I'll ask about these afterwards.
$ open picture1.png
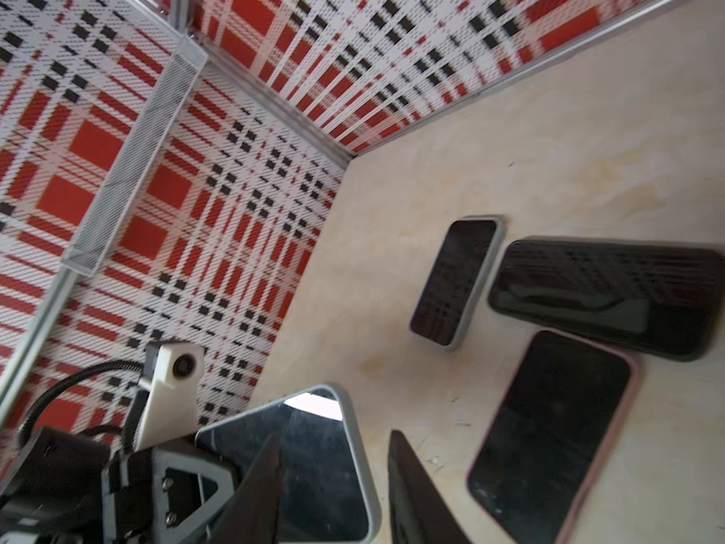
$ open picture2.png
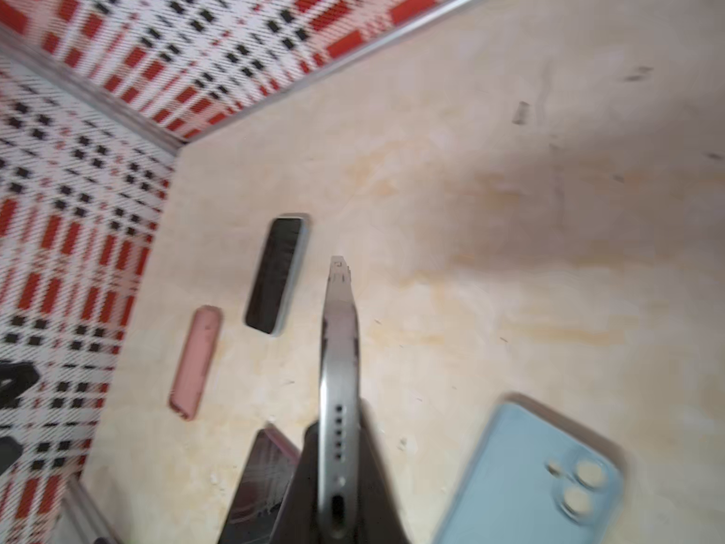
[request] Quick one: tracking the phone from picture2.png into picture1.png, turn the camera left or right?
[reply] right
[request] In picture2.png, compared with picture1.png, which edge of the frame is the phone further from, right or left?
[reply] right
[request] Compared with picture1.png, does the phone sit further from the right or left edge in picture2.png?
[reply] right
